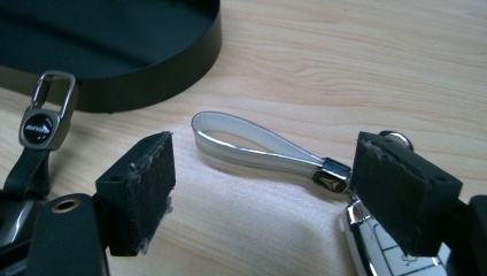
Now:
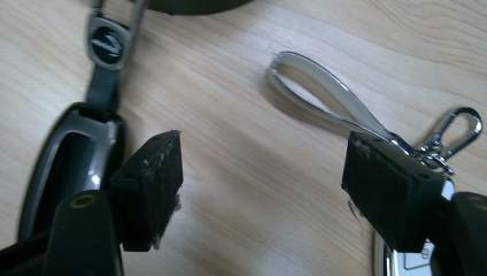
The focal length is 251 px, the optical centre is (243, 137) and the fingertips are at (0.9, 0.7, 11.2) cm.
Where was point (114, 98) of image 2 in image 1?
[38, 179]
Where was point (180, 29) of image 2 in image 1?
[118, 122]
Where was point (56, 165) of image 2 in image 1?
out of view
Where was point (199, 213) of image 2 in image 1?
out of view
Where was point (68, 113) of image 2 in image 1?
out of view
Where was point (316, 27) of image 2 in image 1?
[234, 100]
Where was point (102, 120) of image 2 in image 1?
[20, 199]
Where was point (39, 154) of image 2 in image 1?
out of view
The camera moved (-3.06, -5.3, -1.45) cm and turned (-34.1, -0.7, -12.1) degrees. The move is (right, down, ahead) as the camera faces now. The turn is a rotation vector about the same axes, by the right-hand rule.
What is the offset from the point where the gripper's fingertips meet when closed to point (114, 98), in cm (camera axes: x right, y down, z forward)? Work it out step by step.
In image 1: (38, 179)
Lens distortion: small
With the camera's turn undone = (38, 179) rotated by (34.1, 0.7, 12.1) degrees = (27, -29)
Shift in y = -29 - 98 = -127 px
Pixels from centre = -29 - 137 = -166 px
Depth = (focal length · move down - pixels from centre · move ahead) / shift = (251 · (-5.3) - (-166) · (-1.45)) / (-127) = (-1330.3 - 240.7) / (-127) = -1571 / (-127) = 12.4 cm
Right of the camera = (x - centre x) · depth / focal length = (114 - 243) · 12.4 / 251 = -6.4 cm
Down from the camera = (y - centre y) · depth / focal length = (98 - 137) · 12.4 / 251 = -1.9 cm
Offset = (right, down, depth) - fingertips = (-6.4, -1.9, 12.4) - (0.9, 0.7, 11.2) = (-7.3, -2.6, 1.2) cm
If I closed now, would that point be between the fingertips? no
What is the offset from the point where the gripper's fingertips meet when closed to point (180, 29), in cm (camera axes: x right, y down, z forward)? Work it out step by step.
In image 1: (118, 122)
Lens distortion: small
With the camera's turn undone = (118, 122) rotated by (34.1, 0.7, 12.1) degrees = (112, -92)
Shift in y = -92 - 29 = -121 px
Pixels from centre = -92 - 137 = -229 px
Depth = (focal length · move down - pixels from centre · move ahead) / shift = (251 · (-5.3) - (-229) · (-1.45)) / (-121) = (-1330.3 - 332.05) / (-121) = -1662.35 / (-121) = 13.7 cm
Right of the camera = (x - centre x) · depth / focal length = (180 - 243) · 13.7 / 251 = -3.4 cm
Down from the camera = (y - centre y) · depth / focal length = (29 - 137) · 13.7 / 251 = -5.9 cm
Offset = (right, down, depth) - fingertips = (-3.4, -5.9, 13.7) - (0.9, 0.7, 11.2) = (-4.3, -6.6, 2.5) cm
If I closed now, would that point be between the fingertips? no
